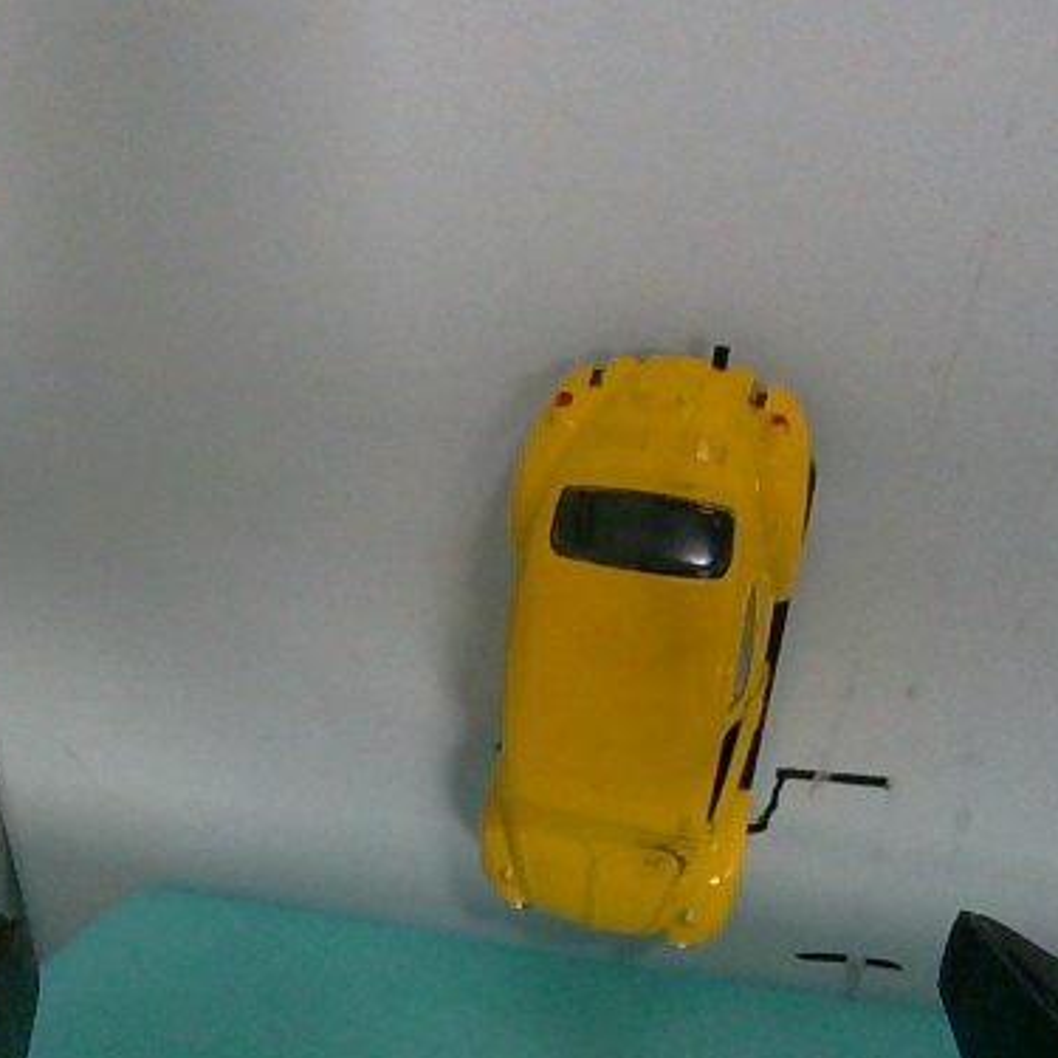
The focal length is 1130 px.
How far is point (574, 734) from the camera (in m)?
0.177
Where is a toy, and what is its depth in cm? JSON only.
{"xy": [667, 475], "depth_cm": 16.8}
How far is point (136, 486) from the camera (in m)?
0.234
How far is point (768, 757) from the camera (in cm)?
21.0
